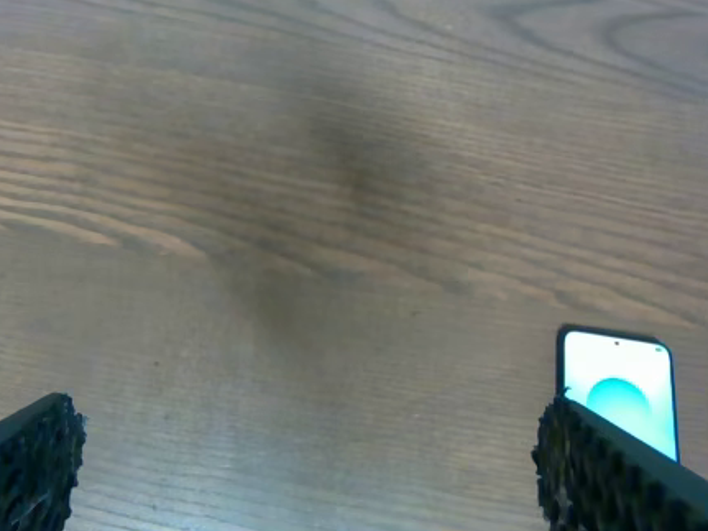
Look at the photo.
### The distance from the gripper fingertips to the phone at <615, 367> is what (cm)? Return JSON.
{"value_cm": 32.8}

